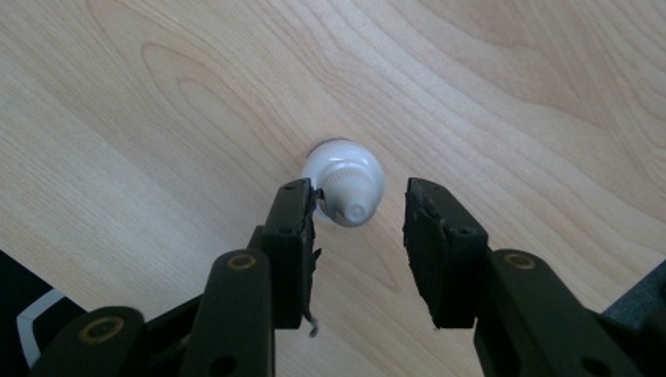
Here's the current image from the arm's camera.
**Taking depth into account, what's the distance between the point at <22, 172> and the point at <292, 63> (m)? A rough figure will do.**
My estimate is 0.14m.

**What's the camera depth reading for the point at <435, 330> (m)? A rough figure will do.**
0.19m or so.

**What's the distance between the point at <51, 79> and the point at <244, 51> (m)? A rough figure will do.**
0.09m or so.

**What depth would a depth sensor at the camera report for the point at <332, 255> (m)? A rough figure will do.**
Roughly 0.18m from the viewpoint.

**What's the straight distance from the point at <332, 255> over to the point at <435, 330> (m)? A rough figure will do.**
Best guess: 0.07m.

